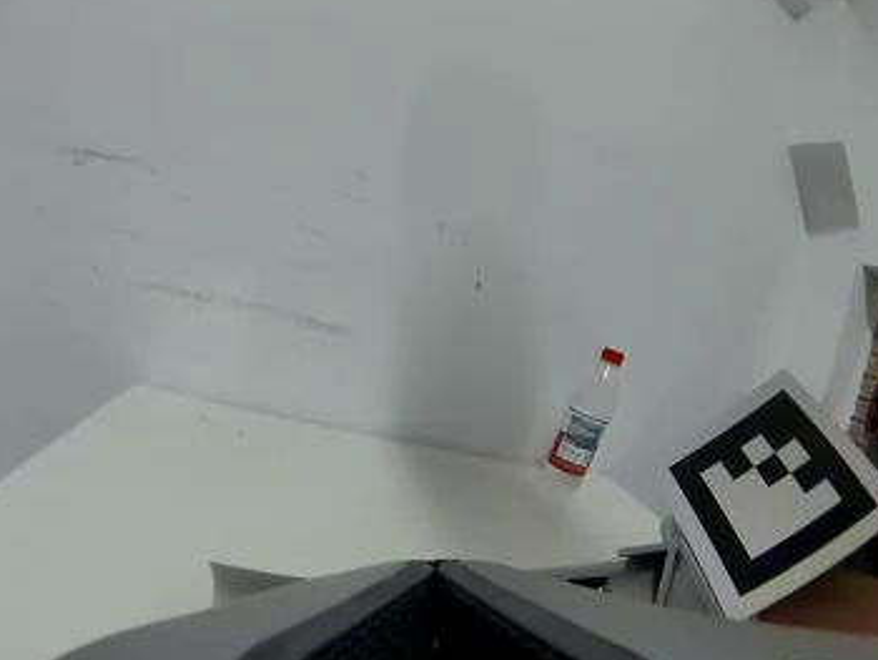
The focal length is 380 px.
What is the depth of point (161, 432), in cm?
37.5
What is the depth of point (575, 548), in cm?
42.3
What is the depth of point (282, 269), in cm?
48.7
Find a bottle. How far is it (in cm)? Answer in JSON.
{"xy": [590, 412], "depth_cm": 52.9}
